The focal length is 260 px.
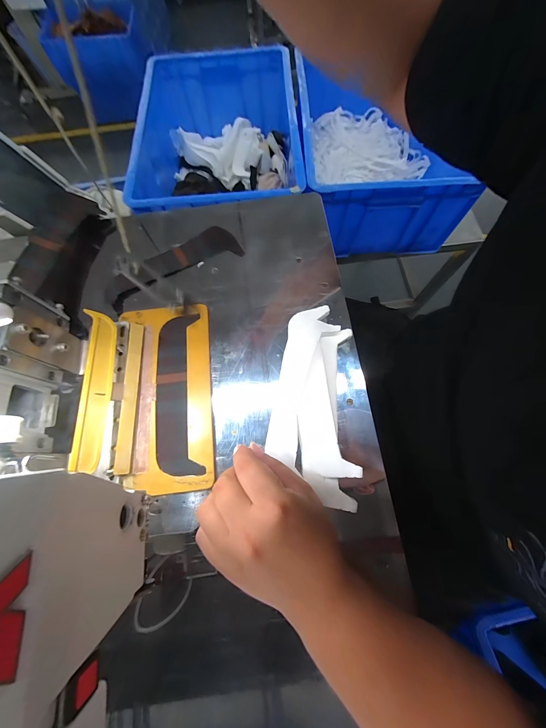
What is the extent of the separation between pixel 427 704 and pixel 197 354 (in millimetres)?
357

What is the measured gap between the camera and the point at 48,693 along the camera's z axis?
0.356 ft

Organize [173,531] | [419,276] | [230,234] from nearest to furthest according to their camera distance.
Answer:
1. [173,531]
2. [230,234]
3. [419,276]

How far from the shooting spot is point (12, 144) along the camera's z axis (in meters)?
0.447

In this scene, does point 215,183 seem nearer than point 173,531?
No

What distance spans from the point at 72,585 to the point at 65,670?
1.27 inches

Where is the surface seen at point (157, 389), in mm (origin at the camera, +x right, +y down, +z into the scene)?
(-139, 30, 319)

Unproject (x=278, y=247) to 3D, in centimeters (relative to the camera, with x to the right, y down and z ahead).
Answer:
(0.8, -17.0, 38.5)

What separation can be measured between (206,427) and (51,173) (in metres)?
0.584

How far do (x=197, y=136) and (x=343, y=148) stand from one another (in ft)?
1.425

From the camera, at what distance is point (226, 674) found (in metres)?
0.357

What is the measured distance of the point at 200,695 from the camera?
324mm

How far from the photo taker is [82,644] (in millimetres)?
134

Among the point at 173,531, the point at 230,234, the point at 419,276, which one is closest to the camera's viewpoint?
the point at 173,531

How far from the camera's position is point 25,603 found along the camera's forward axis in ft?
0.322

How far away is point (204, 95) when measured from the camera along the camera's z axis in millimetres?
738

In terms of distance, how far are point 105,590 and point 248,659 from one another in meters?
0.377

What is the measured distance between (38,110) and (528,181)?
9.473ft

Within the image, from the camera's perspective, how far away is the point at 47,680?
10.7 cm

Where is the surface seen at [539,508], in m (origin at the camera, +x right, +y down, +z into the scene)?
(0.190, 0.103, 0.189)

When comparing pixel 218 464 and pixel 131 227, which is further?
pixel 131 227

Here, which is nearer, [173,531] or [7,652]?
[7,652]

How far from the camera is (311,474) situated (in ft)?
0.910
